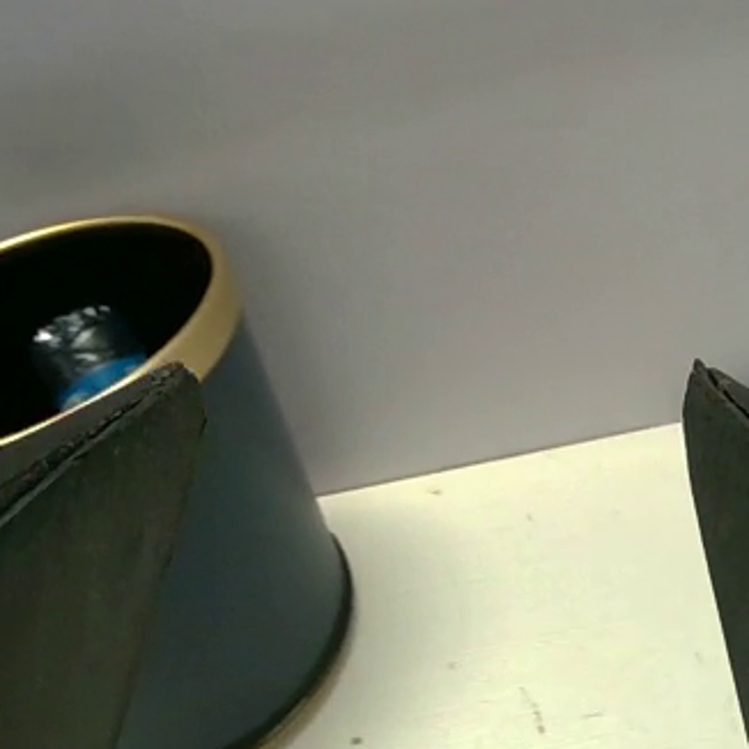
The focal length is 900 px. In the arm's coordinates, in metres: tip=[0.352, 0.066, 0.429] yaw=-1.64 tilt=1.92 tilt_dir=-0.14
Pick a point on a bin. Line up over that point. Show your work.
Bin: pixel (214, 577)
Where the gripper would land: below the picture
Gap right in the picture ≈ -0.189 m
Gap up in the picture ≈ 0.217 m
Picture right, in the arm's axes = (cos(yaw), sin(yaw)) = (cos(-1.64), sin(-1.64)) = (-0.069, -0.998)
Picture up, in the arm's axes = (-sin(yaw), cos(yaw)) = (0.998, -0.069)
Move = gap right × picture right + gap up × picture up = -0.189 × (-0.069, -0.998) + 0.217 × (0.998, -0.069) = (0.230, 0.174) m
Target = tip + move = (0.352, 0.066) + (0.230, 0.174) = (0.582, 0.240) m
Length of the move = √(0.230² + 0.174²) = 0.288 m
Already lined up (within 0.02 m)? 0.288 ≥ 0.02, so no
